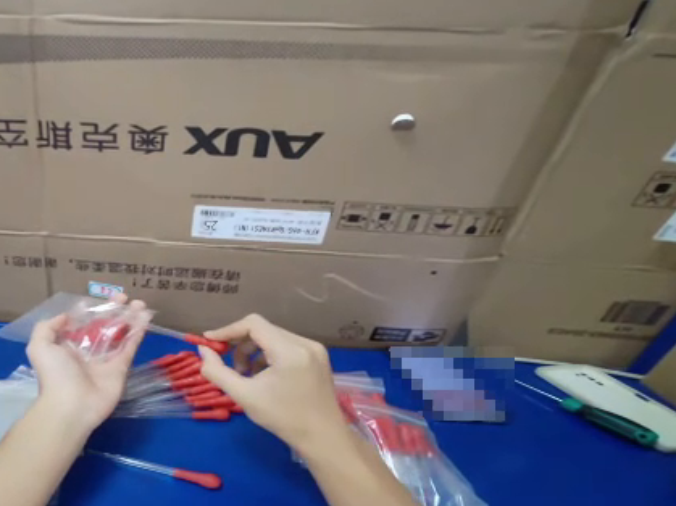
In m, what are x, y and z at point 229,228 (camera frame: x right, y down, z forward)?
(-0.117, -0.038, 0.577)

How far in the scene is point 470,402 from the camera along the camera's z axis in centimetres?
63.2

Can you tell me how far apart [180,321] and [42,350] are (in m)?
0.280

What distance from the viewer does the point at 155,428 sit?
0.453m

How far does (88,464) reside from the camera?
383mm

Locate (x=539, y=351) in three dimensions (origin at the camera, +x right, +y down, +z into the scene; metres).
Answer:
(0.243, 0.174, 0.789)

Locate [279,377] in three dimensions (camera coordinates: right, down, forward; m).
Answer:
(-0.038, 0.116, 0.364)

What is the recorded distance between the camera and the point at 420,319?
0.723 meters

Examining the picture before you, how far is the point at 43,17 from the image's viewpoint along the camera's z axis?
438mm

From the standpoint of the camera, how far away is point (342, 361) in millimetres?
743

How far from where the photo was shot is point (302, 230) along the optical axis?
1.966 ft

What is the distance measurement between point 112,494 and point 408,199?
48.1 cm

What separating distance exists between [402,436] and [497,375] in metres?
0.241

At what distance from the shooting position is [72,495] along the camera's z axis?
1.199ft

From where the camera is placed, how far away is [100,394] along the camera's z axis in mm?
365
